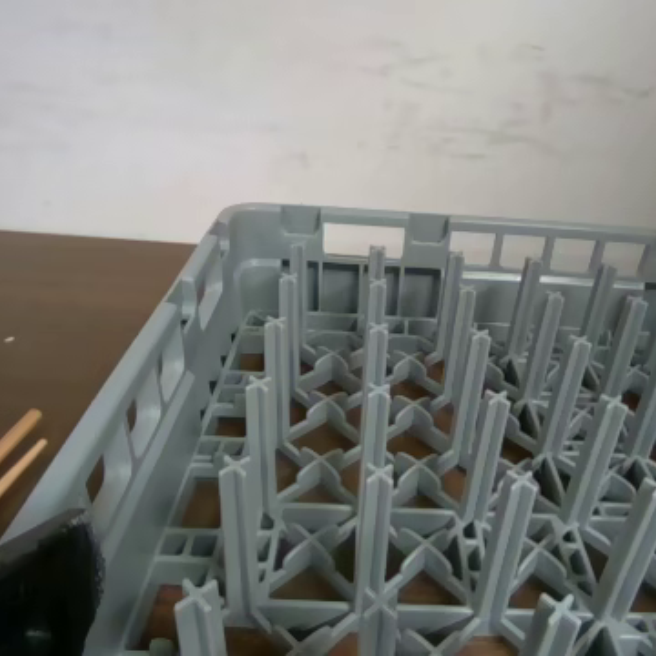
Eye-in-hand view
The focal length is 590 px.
gripper advance to level with the grey plastic lattice rack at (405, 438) ... 23.1 cm
sideways alignment to the grey plastic lattice rack ... right by 1.3 cm
